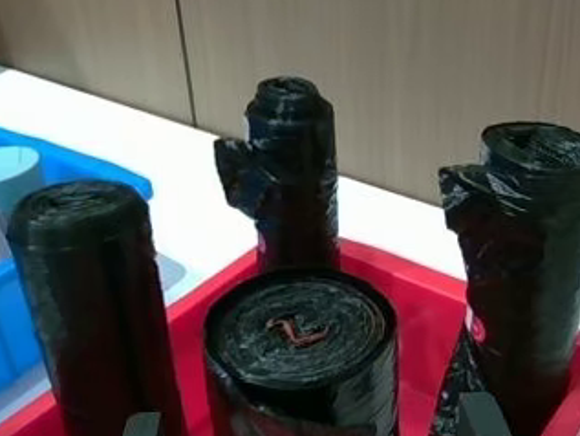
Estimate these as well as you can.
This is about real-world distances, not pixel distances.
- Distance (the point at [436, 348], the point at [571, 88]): 19 centimetres
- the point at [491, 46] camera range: 45 centimetres
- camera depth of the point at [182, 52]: 65 centimetres
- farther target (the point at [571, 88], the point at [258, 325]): the point at [571, 88]
